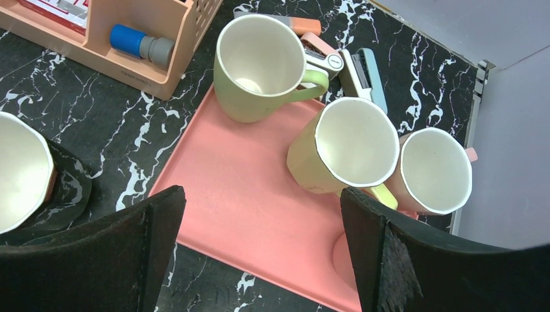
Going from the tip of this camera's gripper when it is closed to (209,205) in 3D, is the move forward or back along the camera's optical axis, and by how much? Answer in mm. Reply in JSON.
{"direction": "forward", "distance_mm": 156}

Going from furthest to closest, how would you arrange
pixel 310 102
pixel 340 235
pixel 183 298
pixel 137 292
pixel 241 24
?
1. pixel 310 102
2. pixel 340 235
3. pixel 183 298
4. pixel 241 24
5. pixel 137 292

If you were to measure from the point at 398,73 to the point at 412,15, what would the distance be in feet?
0.374

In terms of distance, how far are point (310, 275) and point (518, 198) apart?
0.987ft

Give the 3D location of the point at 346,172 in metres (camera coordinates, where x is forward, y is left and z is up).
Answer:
(0.305, -0.077, -0.015)

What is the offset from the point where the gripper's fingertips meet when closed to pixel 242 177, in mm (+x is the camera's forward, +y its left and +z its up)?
(173, 30, -3)

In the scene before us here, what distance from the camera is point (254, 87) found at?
34.4 cm

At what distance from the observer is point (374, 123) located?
266mm

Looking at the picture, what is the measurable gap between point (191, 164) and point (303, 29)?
0.230m

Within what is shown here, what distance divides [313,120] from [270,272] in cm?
17.3

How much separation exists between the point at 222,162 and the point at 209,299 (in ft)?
0.474

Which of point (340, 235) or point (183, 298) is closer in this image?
point (183, 298)

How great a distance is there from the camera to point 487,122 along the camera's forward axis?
46.7 centimetres

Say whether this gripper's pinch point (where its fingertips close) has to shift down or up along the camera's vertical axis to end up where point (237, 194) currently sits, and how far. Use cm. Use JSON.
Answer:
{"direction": "down", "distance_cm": 2.3}

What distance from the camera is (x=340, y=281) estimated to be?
0.327m

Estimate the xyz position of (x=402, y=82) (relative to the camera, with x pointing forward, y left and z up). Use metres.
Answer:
(0.424, -0.192, 0.115)

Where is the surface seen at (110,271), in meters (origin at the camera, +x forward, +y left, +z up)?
(0.082, 0.048, -0.033)

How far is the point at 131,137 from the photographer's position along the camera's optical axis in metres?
0.302

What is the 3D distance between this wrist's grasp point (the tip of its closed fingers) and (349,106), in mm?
148

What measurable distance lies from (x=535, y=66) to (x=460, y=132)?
6.21 inches

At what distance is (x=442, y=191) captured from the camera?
283mm

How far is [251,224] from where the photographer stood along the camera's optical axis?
314 mm

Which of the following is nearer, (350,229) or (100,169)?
(350,229)

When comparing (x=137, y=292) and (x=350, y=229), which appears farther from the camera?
(x=350, y=229)

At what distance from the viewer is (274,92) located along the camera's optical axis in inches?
12.61

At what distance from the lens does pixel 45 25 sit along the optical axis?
274mm

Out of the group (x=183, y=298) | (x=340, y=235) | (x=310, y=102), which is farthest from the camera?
(x=310, y=102)
